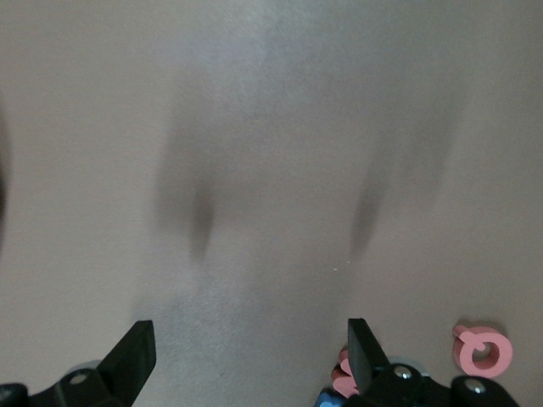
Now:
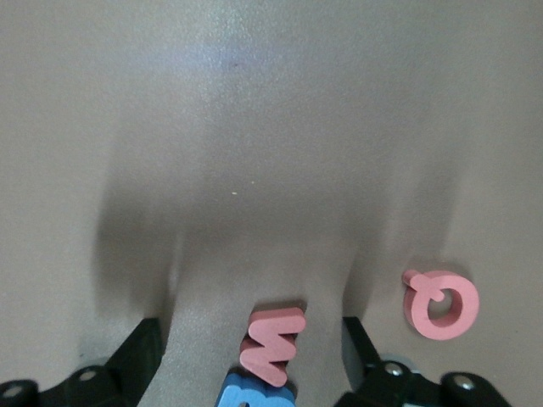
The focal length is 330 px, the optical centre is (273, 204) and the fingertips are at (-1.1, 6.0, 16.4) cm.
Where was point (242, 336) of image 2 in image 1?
[332, 366]
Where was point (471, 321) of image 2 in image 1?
[505, 366]
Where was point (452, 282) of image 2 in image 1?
[492, 338]
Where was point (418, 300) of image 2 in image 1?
[465, 349]
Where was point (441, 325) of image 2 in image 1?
[482, 367]
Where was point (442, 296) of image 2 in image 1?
[484, 347]
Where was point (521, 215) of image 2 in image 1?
out of view
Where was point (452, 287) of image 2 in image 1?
[492, 341]
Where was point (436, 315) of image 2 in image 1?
[478, 359]
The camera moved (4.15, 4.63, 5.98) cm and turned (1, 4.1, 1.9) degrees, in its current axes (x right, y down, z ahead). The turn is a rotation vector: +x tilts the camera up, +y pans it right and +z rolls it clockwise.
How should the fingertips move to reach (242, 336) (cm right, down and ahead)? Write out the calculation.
In image 1: (332, 366)
Lens distortion: small
Without the rotation = (332, 366) rotated by (-1, -4.1, -1.9) degrees = (314, 370)
Disparity in x = 314 - 242 = 72 px
Pixels from centre = 314 - 273 = 41 px
Depth = (focal length * move right - pixels from centre * move ahead) / disparity = (330 * 4.15 - 41 * 5.98) / 72 = (1369.5 - 245.18) / 72 = 1124.32 / 72 = 15.6 cm
Right of the camera = (x - centre x) * depth / focal length = (242 - 273) * 15.6 / 330 = -1.5 cm
Down from the camera = (y - centre y) * depth / focal length = (336 - 204) * 15.6 / 330 = 6.2 cm
Offset = (right, down, depth) - fingertips = (-1.5, 6.2, 15.6) - (-1.1, 6.0, 16.4) = (-0.4, 0.2, -0.8) cm
Between the fingers? yes
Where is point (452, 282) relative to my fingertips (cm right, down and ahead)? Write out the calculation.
In image 1: (492, 338)
Lens distortion: small
Without the rotation = (492, 338) rotated by (-1, -4.1, -1.9) degrees = (465, 332)
Disparity in y = 332 - 282 = 50 px
Pixels from centre = 332 - 204 = 128 px
Depth = (focal length * move down - pixels from centre * move ahead) / disparity = (330 * 4.63 - 128 * 5.98) / 50 = (1527.9 - 765.44) / 50 = 762.46 / 50 = 15.2 cm
Right of the camera = (x - centre x) * depth / focal length = (452 - 273) * 15.2 / 330 = 8.2 cm
Down from the camera = (y - centre y) * depth / focal length = (282 - 204) * 15.2 / 330 = 3.6 cm
Offset = (right, down, depth) - fingertips = (8.2, 3.6, 15.2) - (-1.1, 6.0, 16.4) = (9.3, -2.4, -1.2) cm
Between the fingers? no
